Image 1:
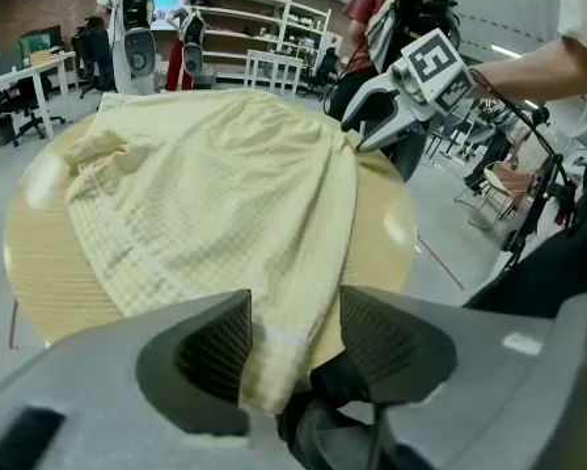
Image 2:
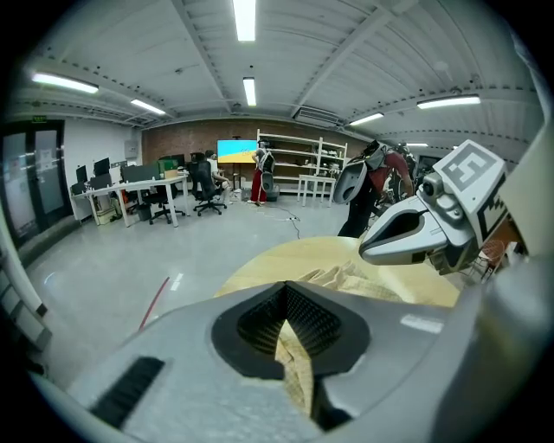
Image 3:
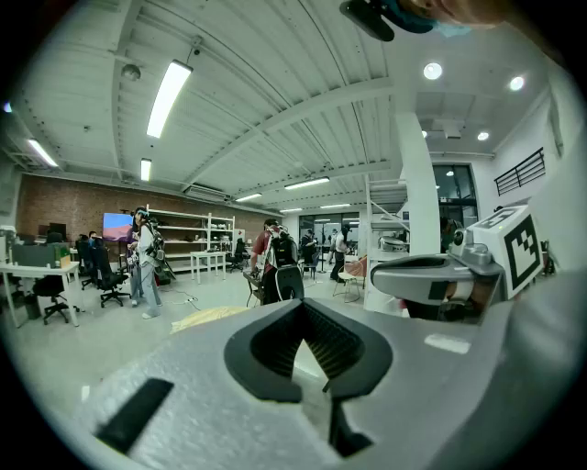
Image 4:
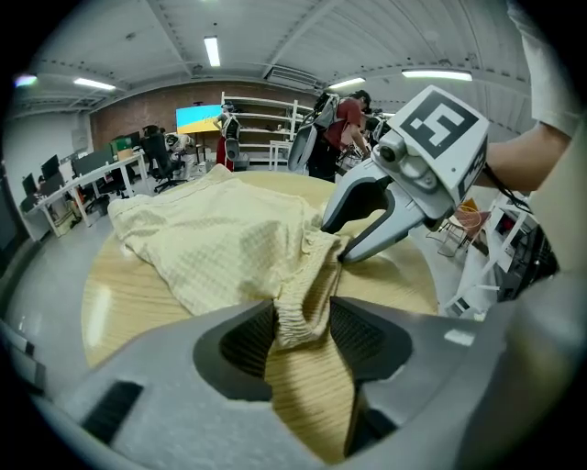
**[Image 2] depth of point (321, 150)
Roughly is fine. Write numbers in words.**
three hundred ninety-one centimetres

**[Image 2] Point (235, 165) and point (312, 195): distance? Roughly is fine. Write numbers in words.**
two hundred eighty centimetres

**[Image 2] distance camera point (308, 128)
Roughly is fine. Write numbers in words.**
four hundred four centimetres

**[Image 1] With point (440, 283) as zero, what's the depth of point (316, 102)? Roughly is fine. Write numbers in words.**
two hundred ten centimetres

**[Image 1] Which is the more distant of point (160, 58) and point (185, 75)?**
point (160, 58)

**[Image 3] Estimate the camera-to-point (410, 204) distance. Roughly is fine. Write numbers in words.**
one hundred sixteen centimetres

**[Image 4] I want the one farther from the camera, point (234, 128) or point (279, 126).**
point (279, 126)

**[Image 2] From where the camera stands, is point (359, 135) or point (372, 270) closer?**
point (372, 270)

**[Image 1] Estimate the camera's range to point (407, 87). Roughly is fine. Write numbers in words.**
twenty centimetres

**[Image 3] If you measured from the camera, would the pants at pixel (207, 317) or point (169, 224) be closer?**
the pants at pixel (207, 317)

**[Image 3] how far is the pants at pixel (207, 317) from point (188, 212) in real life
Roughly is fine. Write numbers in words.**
four hundred seventy-eight centimetres

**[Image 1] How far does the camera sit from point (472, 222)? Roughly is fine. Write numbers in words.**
one hundred seventy-nine centimetres

